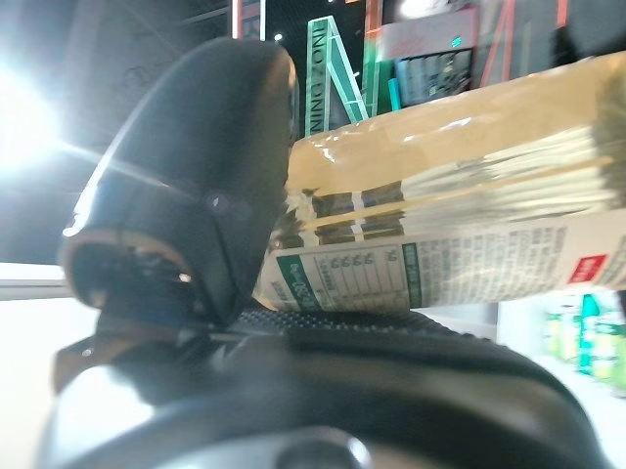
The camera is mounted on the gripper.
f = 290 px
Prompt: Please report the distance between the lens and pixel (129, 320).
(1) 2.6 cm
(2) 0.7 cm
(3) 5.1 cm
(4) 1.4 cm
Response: 3

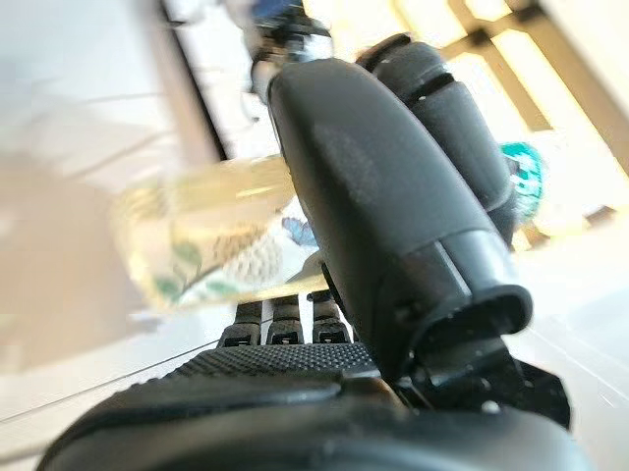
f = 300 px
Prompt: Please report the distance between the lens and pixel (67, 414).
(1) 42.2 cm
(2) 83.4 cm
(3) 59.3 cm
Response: 1

